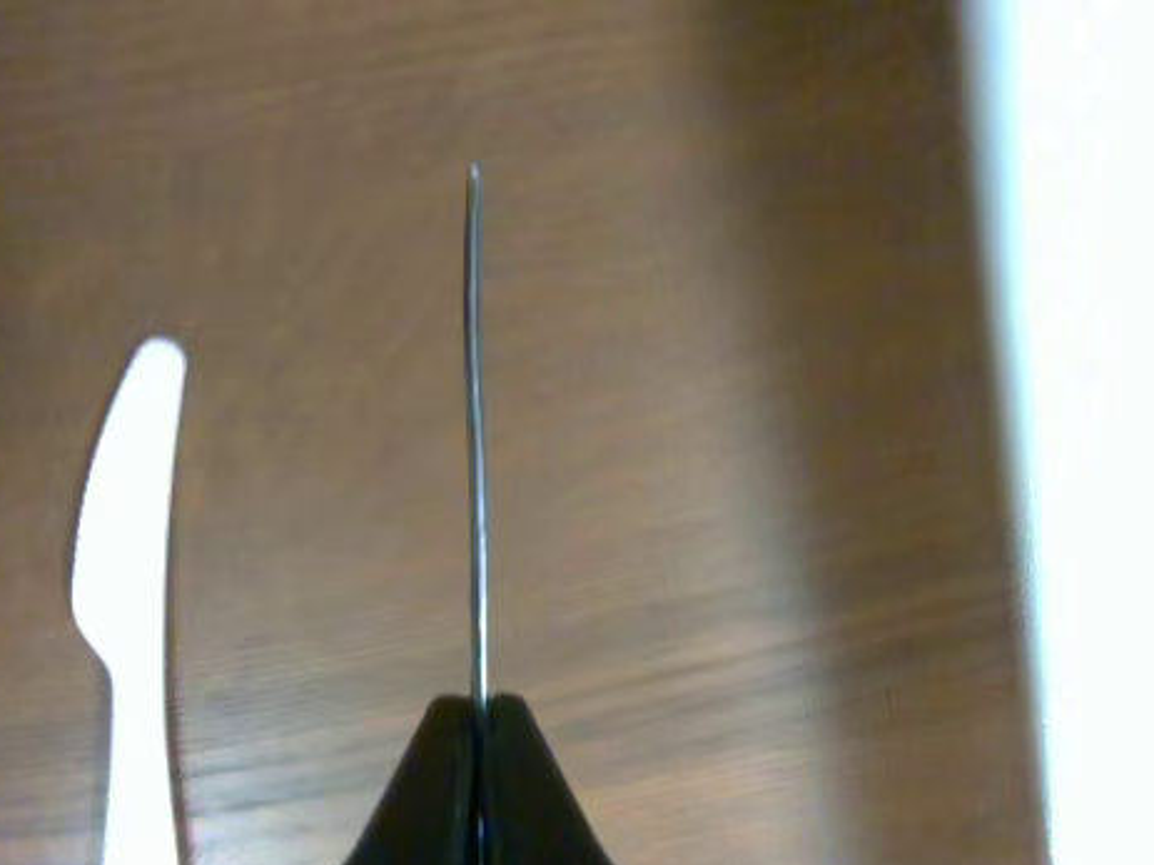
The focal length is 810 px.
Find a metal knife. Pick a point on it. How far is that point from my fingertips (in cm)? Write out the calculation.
Where the fingertips would meet: at (480, 737), depth ≈ 9.5 cm
Metal knife: at (120, 547), depth ≈ 20.2 cm
Ahead = object depth - fingertip depth = 20.2 - 9.5 = 10.7 cm
Right of the fingertips ≈ -9.1 cm
Down from the fingertips ≈ -1.0 cm
Total distance = √(ahead² + right² + down²) = √(10.7² + (-9.1)² + (-1.0)²) = 14.1 cm
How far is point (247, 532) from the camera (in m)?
0.201
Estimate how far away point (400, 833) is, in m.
0.062
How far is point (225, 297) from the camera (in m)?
0.190
